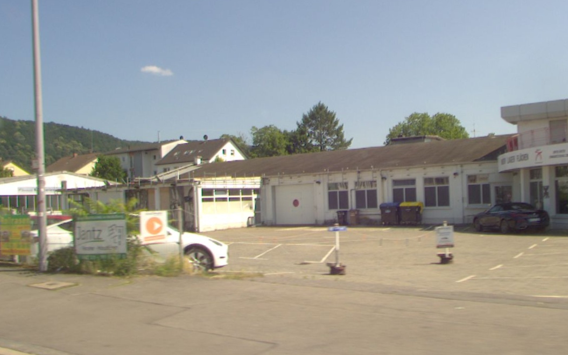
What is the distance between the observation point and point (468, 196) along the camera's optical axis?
3245cm

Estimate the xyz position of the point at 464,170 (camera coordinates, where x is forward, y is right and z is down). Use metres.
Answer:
(32.49, 11.37, -0.42)

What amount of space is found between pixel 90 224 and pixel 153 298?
10.2 feet

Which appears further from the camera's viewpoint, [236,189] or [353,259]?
[236,189]

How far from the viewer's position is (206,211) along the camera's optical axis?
36521mm

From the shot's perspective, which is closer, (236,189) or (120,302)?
(120,302)

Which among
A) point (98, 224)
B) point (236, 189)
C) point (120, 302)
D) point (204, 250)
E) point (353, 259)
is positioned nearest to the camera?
point (120, 302)

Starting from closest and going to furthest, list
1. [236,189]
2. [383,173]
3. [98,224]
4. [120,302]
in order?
[120,302], [98,224], [383,173], [236,189]

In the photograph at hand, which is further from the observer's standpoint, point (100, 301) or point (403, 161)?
point (403, 161)

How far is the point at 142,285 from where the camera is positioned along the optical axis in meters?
8.96

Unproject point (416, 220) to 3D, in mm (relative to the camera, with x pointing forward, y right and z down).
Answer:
(33174, 8513, 2660)

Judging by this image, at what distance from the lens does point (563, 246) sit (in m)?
17.1

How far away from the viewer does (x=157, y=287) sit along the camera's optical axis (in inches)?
345

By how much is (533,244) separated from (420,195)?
16032 mm

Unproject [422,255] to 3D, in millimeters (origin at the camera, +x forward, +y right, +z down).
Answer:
(17300, 4653, 2505)

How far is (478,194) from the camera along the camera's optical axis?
32079 millimetres

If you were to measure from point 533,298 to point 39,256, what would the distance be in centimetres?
952

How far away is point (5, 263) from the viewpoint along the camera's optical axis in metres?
11.9

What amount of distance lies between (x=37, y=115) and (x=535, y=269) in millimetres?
11805

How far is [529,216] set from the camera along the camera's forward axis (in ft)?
72.8

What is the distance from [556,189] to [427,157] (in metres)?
12.7

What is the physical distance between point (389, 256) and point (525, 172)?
1297 centimetres

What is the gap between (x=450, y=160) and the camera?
3405 centimetres
